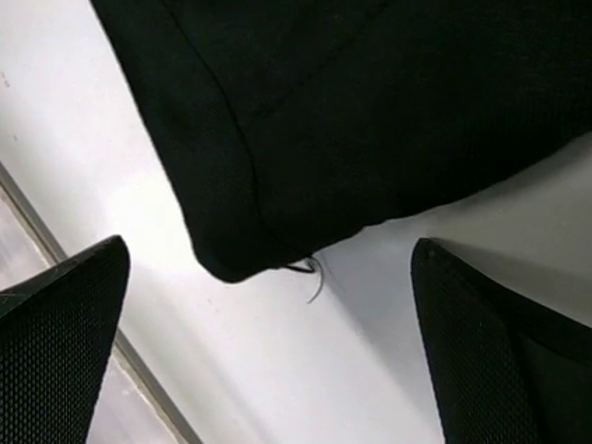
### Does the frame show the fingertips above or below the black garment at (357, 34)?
In the frame, the fingertips are below the black garment at (357, 34).

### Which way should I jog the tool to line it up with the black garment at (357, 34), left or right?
Right, no doubt.

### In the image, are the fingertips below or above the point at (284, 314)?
The fingertips appear above the point at (284, 314) in the image.

